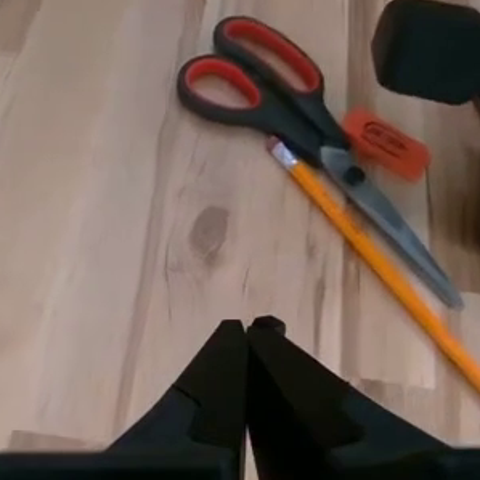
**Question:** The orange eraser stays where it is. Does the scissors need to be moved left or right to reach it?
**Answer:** Right

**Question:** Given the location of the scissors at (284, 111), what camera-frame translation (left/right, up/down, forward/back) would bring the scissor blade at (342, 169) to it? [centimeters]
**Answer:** Left by 2.8cm, up by 3.2cm, forward by 0.9cm

